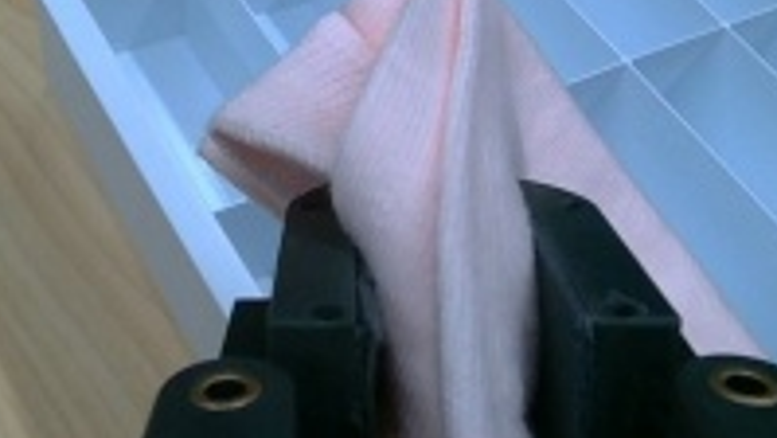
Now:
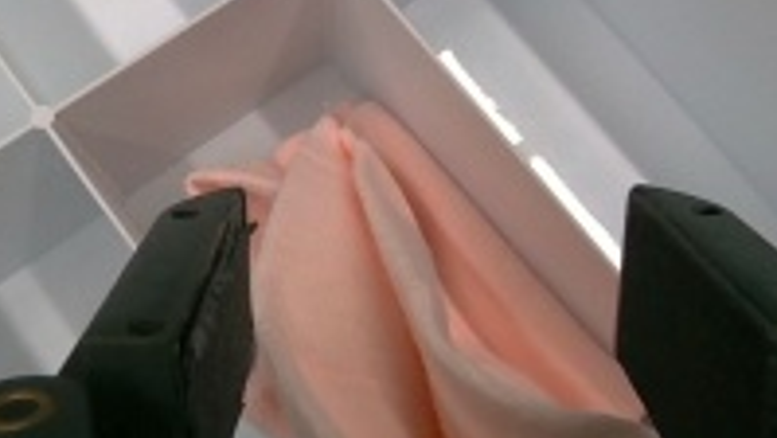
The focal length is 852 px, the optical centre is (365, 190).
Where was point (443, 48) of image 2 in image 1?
hidden
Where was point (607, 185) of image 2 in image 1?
hidden
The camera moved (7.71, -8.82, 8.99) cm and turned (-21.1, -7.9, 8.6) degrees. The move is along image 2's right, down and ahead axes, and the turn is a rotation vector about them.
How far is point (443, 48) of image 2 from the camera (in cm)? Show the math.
In image 1: hidden, so can't triangulate
Estimated depth: about 20.0 cm
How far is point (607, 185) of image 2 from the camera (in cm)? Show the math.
In image 1: hidden, so can't triangulate
Estimated depth: about 19.2 cm
